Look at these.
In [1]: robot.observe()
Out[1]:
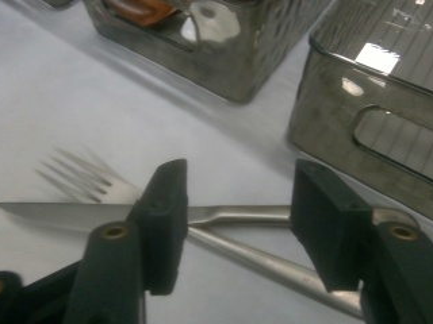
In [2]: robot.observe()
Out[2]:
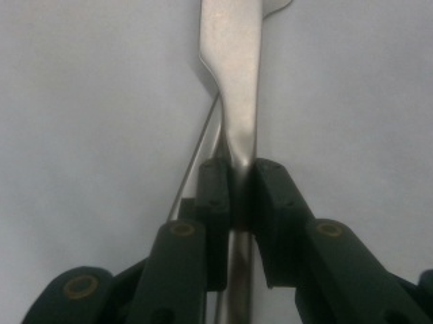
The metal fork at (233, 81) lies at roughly nine centimetres from the camera.
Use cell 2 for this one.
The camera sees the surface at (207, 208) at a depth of seven centimetres.
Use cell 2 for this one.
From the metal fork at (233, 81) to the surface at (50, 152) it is seven centimetres.
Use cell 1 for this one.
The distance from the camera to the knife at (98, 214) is sixteen centimetres.
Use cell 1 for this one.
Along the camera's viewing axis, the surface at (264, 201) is seventeen centimetres out.
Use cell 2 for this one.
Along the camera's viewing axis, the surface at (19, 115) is eleven centimetres out.
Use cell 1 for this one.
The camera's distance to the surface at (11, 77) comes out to twenty-three centimetres.
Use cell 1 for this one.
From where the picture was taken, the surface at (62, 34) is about twenty-five centimetres away.
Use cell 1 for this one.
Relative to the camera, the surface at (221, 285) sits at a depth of fifteen centimetres.
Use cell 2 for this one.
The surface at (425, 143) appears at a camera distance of eleven centimetres.
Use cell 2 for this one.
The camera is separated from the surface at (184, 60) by eleven centimetres.
